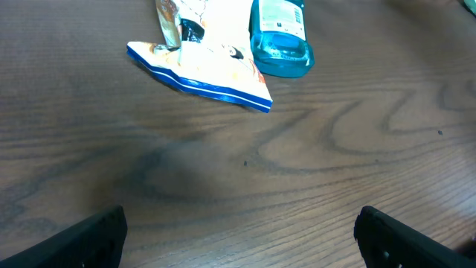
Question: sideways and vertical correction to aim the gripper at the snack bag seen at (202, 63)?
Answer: left by 1.3 inches / up by 1.3 inches

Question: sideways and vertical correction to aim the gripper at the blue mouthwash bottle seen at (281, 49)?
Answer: right by 1.8 inches / up by 1.5 inches

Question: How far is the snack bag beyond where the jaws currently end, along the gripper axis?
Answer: 6.0 inches

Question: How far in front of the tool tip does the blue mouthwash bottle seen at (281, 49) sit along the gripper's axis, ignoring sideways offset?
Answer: 8.3 inches

